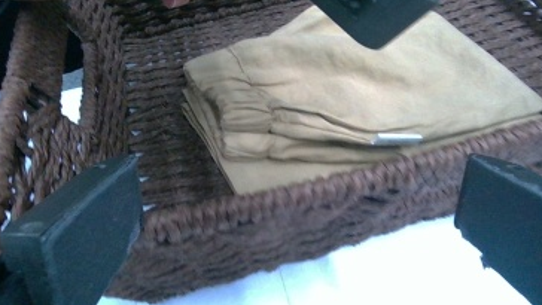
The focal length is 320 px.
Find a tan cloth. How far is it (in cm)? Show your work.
Pixel: (338, 94)
Endpoints: (196, 128), (478, 47)
Apparent span = √((478 − 196)² + (128 − 47)²) = 293 px
True span ≈ 22.6 cm
Depth = focal length × true span ÷ apparent span = 320 × 22.6 ÷ 293 = 24.7 cm
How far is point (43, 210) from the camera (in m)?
0.061
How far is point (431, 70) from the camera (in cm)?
24.6
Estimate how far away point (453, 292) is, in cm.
18.6
